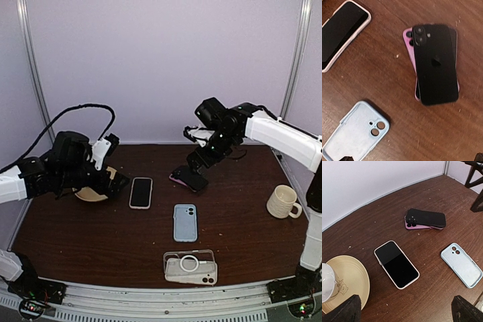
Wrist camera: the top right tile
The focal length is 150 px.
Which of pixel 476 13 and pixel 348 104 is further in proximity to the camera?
pixel 476 13

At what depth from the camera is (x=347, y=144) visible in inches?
10.09

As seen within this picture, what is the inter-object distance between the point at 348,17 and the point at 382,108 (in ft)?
0.629

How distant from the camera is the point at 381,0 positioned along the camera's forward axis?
11.11 inches

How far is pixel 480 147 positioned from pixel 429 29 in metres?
0.268

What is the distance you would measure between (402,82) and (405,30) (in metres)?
0.099

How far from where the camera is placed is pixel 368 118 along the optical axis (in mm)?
262

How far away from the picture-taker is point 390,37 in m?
0.276

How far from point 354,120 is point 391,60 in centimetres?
13.3

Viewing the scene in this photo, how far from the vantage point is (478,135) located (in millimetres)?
267

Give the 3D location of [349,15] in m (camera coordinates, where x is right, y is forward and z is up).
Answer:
(-0.109, 0.265, 0.132)

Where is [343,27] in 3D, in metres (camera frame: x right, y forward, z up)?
(-0.116, 0.263, 0.106)

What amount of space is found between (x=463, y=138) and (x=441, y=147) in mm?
48

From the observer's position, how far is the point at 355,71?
270 mm

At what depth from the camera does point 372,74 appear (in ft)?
0.887

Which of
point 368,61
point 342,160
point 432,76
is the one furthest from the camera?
point 368,61

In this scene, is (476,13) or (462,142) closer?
(462,142)

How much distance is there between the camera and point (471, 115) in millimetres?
270

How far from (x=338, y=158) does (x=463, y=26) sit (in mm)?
381

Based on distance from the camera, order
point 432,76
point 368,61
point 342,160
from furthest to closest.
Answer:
point 368,61 > point 432,76 > point 342,160

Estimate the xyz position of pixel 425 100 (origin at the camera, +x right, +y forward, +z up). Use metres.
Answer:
(0.038, 0.246, -0.035)

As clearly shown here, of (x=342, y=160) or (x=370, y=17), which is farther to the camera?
(x=370, y=17)

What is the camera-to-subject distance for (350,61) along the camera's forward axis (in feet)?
0.889
